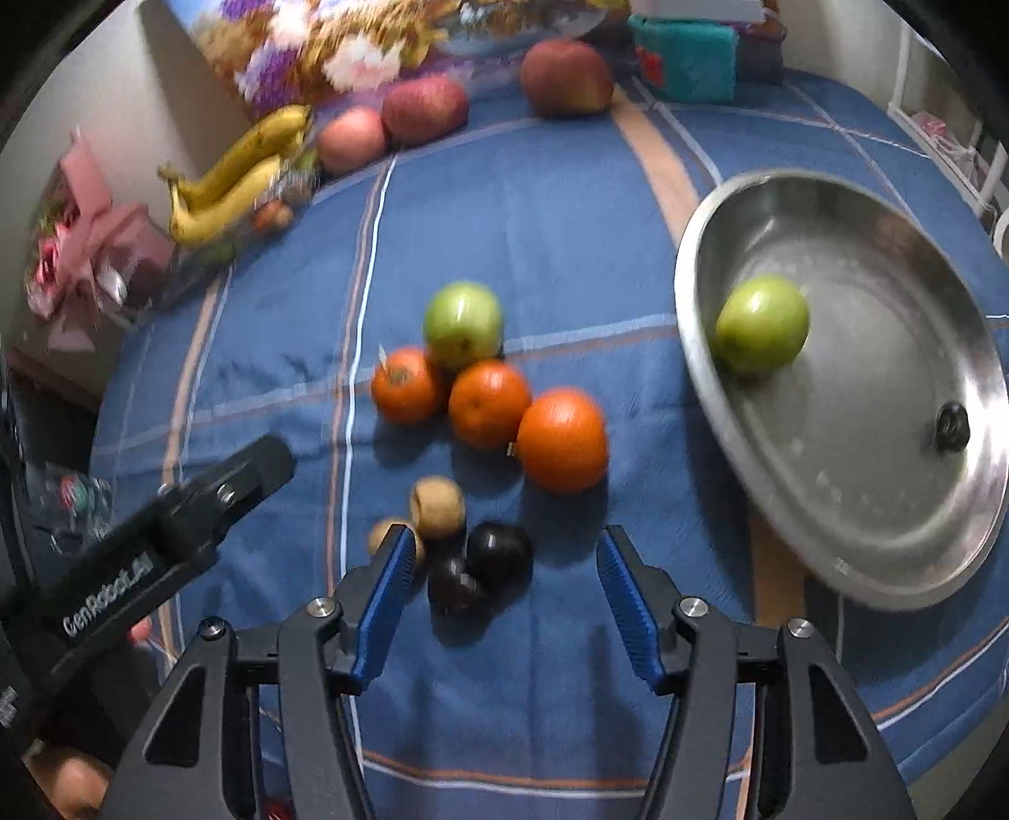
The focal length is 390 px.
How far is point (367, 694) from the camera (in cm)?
15.1
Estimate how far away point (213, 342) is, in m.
0.281
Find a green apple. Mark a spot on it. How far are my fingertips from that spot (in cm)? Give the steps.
Where the fingertips would meet: at (505, 540), depth ≈ 12.9 cm
Green apple: at (464, 323), depth ≈ 15.4 cm
Ahead = object depth − fingertip depth = 15.4 − 12.9 = 2.5 cm
Right of the fingertips ≈ -1.7 cm
Down from the fingertips ≈ -8.2 cm
Distance = √(ahead² + right² + down²) = √(2.5² + (-1.7)² + (-8.2)²) = 8.7 cm
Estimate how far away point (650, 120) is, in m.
0.208
